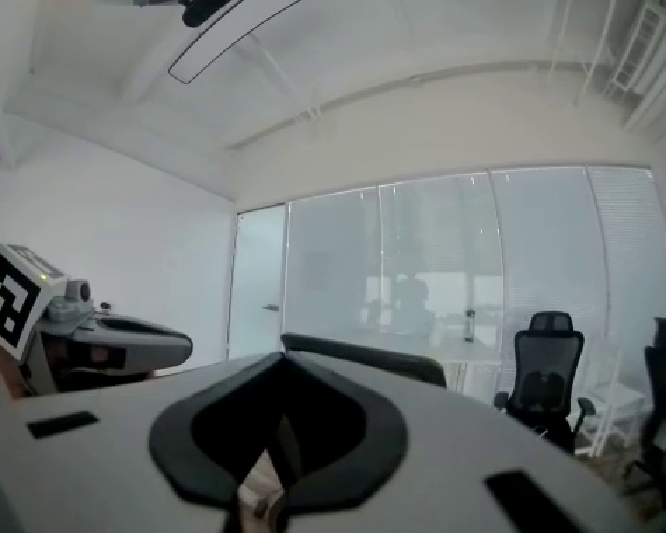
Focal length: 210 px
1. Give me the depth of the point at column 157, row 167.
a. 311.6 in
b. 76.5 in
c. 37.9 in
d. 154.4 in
b
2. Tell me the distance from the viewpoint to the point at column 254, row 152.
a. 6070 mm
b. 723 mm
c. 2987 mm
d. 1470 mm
c
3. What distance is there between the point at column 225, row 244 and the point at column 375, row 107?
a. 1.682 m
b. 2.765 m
b
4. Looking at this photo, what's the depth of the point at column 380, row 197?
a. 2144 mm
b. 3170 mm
a
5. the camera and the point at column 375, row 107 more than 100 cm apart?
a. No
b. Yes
b
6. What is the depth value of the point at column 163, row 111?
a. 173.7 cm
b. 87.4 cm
a
